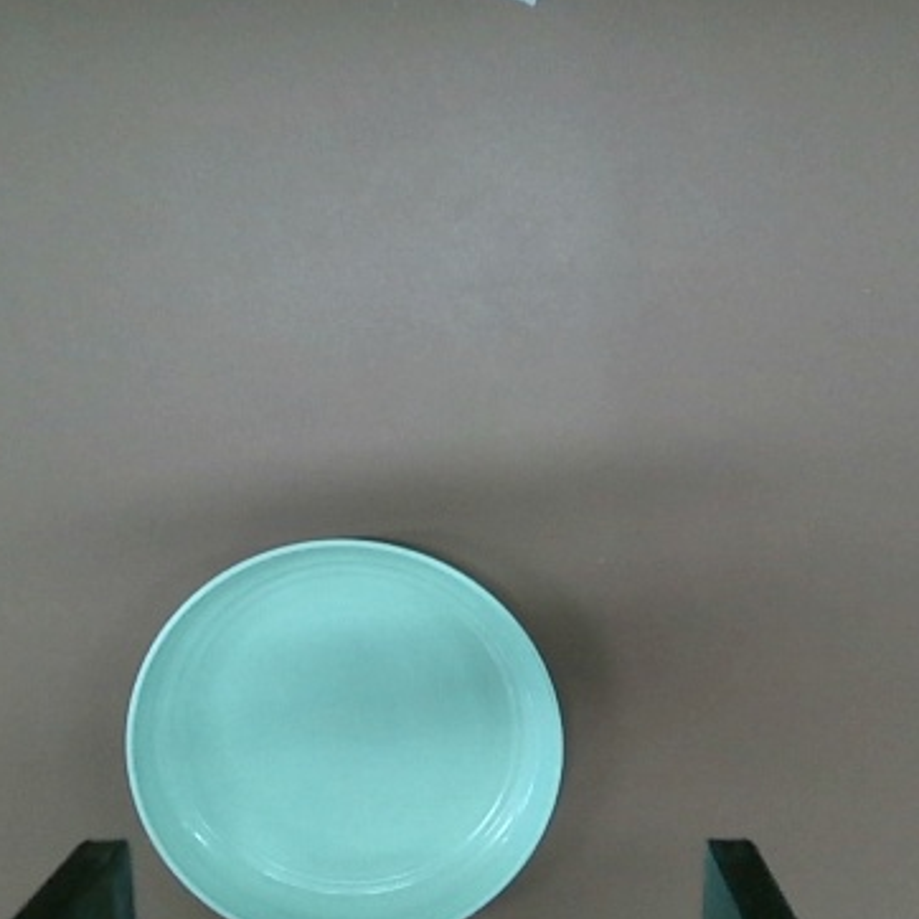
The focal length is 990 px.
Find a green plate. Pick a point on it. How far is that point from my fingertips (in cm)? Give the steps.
Where the fingertips would meet: at (421, 862), depth ≈ 16.4 cm
Green plate: at (349, 740), depth ≈ 47.0 cm
Ahead = object depth − fingertip depth = 47.0 − 16.4 = 30.6 cm
Right of the fingertips ≈ -5.4 cm
Down from the fingertips ≈ 5.7 cm
Total distance = √(ahead² + right² + down²) = √(30.6² + (-5.4)² + 5.7²) = 31.6 cm
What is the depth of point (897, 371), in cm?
45.7
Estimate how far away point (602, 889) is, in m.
0.488
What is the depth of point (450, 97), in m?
0.435
